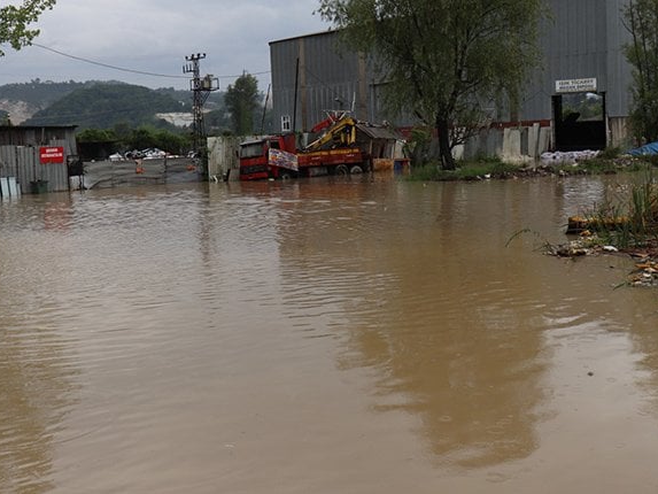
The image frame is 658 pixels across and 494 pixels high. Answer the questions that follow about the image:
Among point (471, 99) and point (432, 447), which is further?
point (471, 99)

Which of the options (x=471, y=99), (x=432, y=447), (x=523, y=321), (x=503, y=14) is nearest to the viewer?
(x=432, y=447)

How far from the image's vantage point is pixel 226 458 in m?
4.21

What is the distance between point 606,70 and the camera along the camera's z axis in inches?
1453

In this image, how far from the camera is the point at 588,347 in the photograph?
19.6 ft

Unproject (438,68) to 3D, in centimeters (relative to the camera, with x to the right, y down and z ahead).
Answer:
(383, -627, 2794)

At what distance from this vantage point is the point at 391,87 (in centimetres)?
3000

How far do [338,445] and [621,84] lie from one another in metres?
36.7

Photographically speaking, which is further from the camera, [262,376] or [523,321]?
[523,321]

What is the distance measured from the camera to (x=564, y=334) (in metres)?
6.38

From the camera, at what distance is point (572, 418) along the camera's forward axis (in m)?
4.55

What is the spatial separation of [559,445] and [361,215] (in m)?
13.1

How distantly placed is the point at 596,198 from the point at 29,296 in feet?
44.8

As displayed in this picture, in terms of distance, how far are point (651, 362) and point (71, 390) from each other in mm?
4029

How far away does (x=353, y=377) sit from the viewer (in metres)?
5.51

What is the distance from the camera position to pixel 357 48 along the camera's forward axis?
29009 millimetres

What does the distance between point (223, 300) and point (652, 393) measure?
4.67 meters

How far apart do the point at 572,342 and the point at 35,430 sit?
3890mm

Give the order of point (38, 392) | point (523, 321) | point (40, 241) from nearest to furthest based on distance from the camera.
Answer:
point (38, 392)
point (523, 321)
point (40, 241)

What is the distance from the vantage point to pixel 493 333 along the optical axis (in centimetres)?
653

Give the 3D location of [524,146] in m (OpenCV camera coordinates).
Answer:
(8.93, -4.60, 36.41)

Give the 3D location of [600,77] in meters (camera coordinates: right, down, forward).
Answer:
(12.71, -7.94, 37.29)

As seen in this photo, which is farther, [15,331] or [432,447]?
[15,331]
